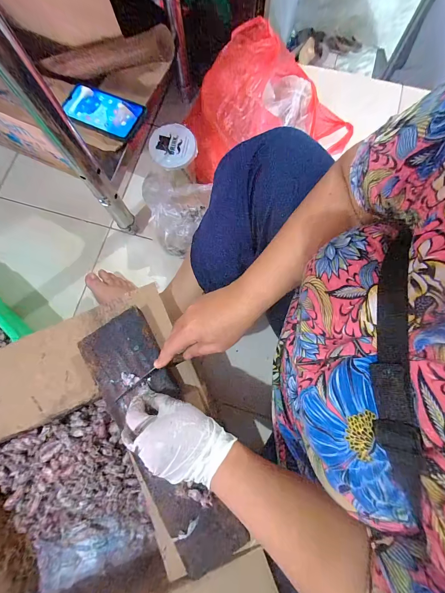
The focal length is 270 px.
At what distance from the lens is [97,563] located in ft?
1.543

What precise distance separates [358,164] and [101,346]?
401 millimetres

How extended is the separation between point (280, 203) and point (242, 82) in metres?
0.228

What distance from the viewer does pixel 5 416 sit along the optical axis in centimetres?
39.8

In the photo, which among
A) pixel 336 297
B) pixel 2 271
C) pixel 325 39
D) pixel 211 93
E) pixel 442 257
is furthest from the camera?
pixel 325 39

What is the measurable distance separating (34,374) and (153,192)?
38.3cm

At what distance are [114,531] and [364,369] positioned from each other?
547mm

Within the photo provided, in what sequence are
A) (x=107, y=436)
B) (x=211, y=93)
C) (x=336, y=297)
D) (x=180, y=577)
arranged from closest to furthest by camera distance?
(x=336, y=297), (x=180, y=577), (x=107, y=436), (x=211, y=93)

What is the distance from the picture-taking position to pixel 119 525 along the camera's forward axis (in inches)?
19.14

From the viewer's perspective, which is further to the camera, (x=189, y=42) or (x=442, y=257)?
(x=189, y=42)

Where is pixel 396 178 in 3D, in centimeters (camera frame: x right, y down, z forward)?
(14.5, -9.8, 22.5)

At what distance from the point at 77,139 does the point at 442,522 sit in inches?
20.45

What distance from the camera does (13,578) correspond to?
0.395 meters

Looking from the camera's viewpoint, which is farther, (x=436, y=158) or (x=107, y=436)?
(x=107, y=436)

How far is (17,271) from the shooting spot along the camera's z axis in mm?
611

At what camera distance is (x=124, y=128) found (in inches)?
19.20

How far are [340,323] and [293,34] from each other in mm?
2597

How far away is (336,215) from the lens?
1.038 ft

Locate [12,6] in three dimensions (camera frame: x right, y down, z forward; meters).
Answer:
(-0.450, -0.623, 0.581)

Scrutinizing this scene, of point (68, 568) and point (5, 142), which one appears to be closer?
point (68, 568)

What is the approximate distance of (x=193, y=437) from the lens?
0.309 m

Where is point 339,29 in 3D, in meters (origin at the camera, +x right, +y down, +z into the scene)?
(0.766, -1.753, 1.776)

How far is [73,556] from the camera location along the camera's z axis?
478mm
